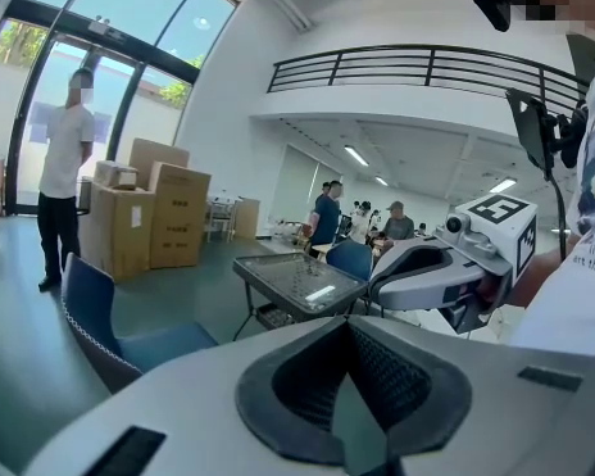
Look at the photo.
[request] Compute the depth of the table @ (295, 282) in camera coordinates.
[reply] 42.4 in
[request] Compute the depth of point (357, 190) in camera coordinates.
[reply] 242.8 in
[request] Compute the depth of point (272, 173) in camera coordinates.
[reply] 187.5 in
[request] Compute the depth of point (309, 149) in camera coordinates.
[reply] 211.5 in
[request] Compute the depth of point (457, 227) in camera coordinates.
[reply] 6.7 in
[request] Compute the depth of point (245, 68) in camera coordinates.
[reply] 123.8 in
